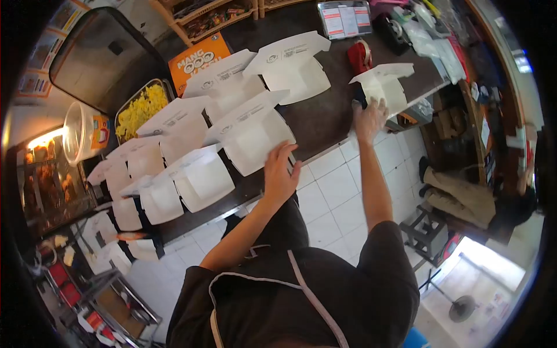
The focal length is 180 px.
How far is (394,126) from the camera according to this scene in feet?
4.145

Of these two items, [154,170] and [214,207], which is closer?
[214,207]

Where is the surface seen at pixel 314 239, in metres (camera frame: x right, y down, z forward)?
(0.323, 0.608, 1.501)

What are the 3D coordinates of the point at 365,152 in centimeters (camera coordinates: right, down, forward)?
(23.1, -5.2, 43.1)

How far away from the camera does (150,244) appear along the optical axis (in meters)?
0.667

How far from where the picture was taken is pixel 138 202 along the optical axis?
1.712 feet

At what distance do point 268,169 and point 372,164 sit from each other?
0.261 meters

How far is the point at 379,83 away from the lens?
1.802 feet

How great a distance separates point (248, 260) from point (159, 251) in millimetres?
492

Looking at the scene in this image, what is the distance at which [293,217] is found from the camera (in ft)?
2.218

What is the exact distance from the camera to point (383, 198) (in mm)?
365

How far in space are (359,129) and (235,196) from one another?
1.391ft

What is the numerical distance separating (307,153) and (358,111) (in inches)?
8.37

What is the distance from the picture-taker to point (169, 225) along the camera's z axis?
20.89 inches

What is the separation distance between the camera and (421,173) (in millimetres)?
1427

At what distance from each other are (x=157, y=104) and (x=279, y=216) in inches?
24.76

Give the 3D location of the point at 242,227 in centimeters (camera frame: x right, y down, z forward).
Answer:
(-8.0, 12.4, 37.8)

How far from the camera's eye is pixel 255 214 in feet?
1.275

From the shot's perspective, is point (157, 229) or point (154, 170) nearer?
point (157, 229)

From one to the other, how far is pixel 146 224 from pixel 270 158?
538 millimetres
